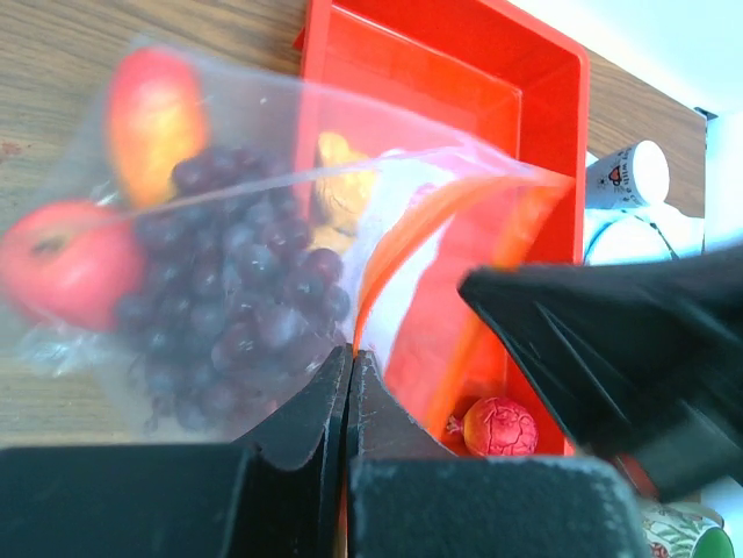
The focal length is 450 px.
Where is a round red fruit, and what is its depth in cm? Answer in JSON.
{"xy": [64, 262], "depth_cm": 25.5}
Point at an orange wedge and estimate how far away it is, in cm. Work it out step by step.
Location: (154, 122)
Endpoints: (108, 134), (204, 118)
Size in pixels = √((204 - 108)² + (134 - 118)²) = 97 px
Physical size ≈ 6.4 cm
Depth = focal length · physical size / size in pixels = 450 · 6.4 / 97 = 29.7 cm
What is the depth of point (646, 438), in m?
0.139
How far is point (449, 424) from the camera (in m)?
0.437
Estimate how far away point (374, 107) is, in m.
0.412
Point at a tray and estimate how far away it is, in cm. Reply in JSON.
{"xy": [557, 152], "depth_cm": 46.0}
